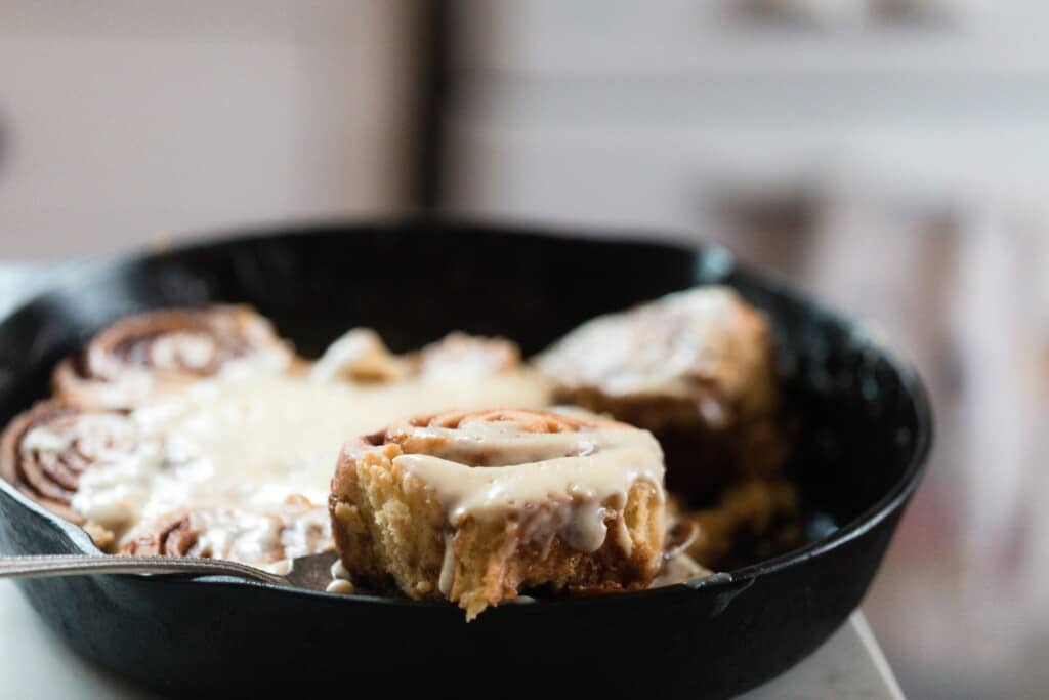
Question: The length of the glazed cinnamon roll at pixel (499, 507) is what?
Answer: 80 mm

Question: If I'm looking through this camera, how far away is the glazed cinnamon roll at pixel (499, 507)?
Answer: 440 mm

